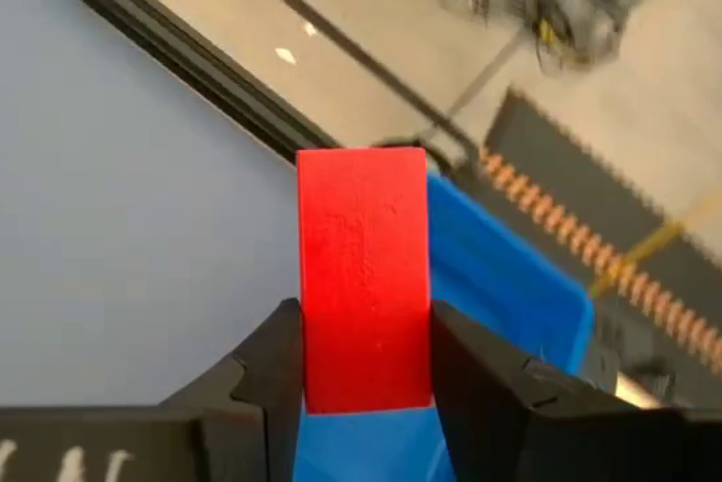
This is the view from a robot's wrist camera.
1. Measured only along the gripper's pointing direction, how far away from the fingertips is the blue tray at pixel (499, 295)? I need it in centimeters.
11.6 centimeters
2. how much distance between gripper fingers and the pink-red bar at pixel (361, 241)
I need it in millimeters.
23 millimeters
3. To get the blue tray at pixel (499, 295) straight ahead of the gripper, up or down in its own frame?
down
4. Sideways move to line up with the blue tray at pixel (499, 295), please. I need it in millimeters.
right by 88 millimeters
